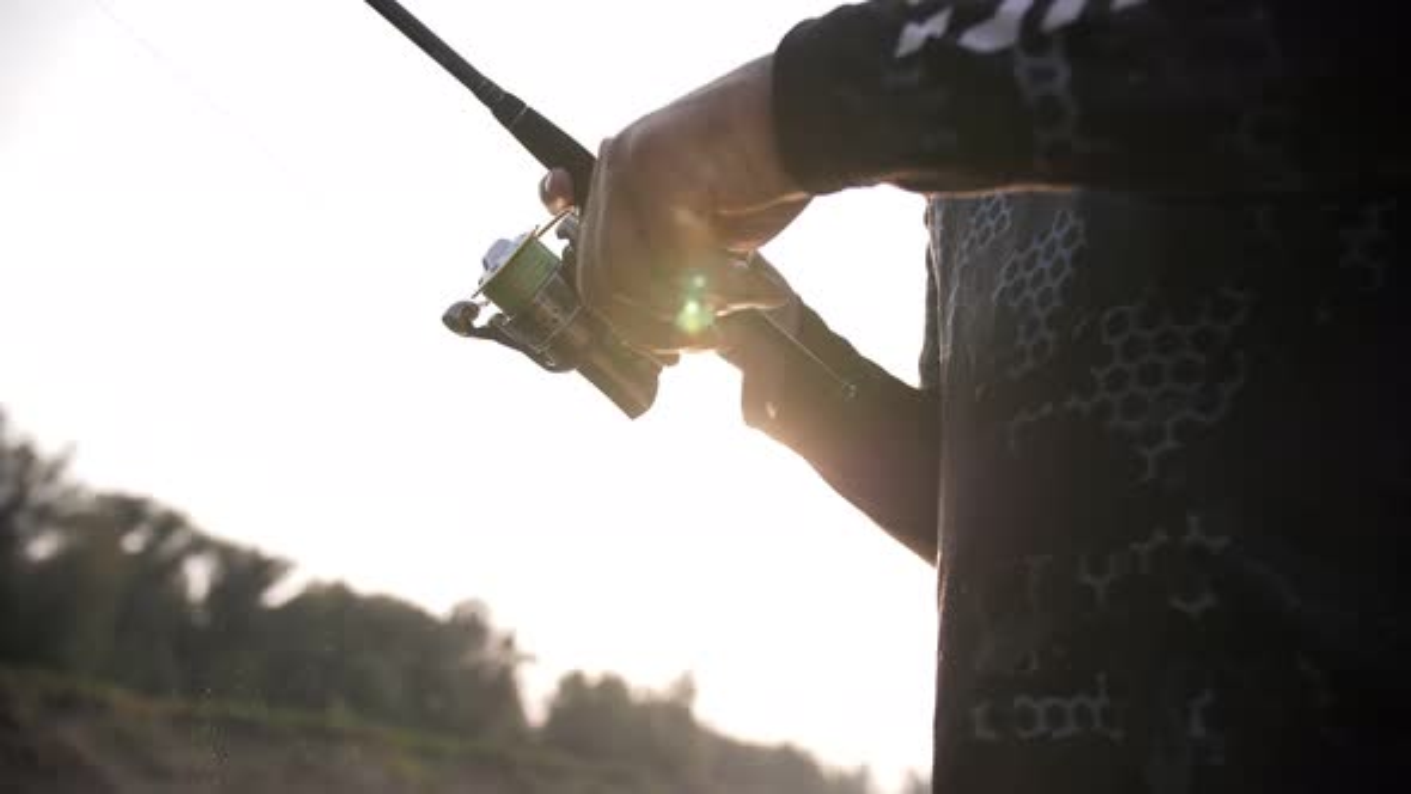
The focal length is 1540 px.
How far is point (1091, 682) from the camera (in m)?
0.391
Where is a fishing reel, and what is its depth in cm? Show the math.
Pixel: (553, 319)
Opposite edges: (484, 259), (654, 400)
Span in pixels = √((654 − 484)² + (400 − 259)²) = 221 px
Physical span ≈ 8.5 cm
Depth = focal length × physical span / span in pixels = 1540 × 8.5 / 221 = 59.2 cm
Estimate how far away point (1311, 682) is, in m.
0.359
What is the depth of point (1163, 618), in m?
0.381
